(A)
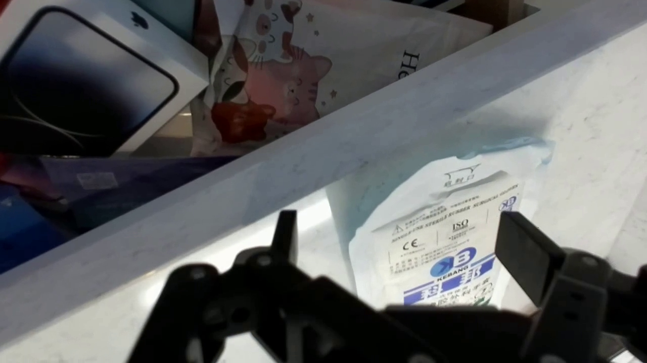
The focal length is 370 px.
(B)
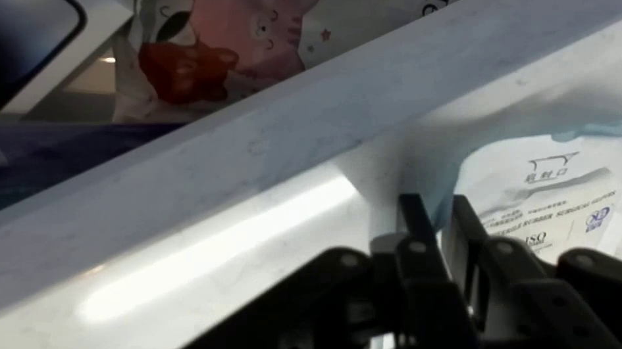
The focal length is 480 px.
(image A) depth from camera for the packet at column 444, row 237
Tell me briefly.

It's roughly 22.4 cm from the lens.

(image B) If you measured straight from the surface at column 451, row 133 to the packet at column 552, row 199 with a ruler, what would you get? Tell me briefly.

It comes to 5.6 cm.

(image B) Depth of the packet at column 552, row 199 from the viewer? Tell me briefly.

It's roughly 18.1 cm from the lens.

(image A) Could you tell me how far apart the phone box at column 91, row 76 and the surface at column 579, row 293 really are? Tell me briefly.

Just about 24.9 cm.

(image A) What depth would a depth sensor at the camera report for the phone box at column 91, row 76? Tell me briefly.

21.4 cm.

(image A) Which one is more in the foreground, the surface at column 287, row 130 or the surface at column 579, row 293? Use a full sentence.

The surface at column 579, row 293 is closer to the camera.

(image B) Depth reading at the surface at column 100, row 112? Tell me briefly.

That's 25.7 cm.

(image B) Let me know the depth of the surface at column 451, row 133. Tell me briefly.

About 16.0 cm from the camera.

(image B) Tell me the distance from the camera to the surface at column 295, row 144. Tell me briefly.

It's 15.6 cm away.

